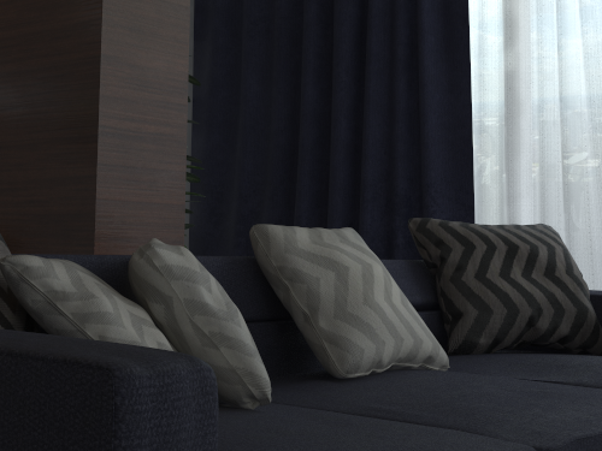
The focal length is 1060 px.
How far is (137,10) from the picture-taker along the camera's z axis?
12.4ft

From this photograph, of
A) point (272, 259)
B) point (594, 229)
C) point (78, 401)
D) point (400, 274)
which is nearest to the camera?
point (78, 401)

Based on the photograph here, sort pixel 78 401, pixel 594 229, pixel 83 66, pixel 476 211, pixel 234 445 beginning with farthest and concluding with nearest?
pixel 476 211
pixel 594 229
pixel 83 66
pixel 234 445
pixel 78 401

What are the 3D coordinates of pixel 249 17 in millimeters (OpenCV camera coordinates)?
(-256, -1052, 5309)

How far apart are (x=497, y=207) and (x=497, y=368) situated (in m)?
1.67

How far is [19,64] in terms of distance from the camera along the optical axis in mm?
3897

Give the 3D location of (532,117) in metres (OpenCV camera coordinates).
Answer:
(0.97, -0.46, 4.56)

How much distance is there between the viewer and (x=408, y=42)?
483 cm

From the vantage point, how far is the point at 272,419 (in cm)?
200

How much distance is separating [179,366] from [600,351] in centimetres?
255

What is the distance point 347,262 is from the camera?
278cm

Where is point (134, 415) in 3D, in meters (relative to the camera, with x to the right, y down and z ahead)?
(-0.19, 0.22, 1.22)

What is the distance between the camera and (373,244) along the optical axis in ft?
16.0

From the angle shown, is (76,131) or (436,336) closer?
(436,336)

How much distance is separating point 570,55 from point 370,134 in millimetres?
944

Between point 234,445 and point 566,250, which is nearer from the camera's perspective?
point 234,445

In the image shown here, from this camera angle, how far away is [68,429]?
1.26m

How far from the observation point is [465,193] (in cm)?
464

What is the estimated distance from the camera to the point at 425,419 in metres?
2.17

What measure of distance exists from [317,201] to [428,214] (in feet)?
2.05

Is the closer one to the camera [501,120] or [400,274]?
[400,274]

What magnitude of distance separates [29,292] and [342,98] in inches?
128

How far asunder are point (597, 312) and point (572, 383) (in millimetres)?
875
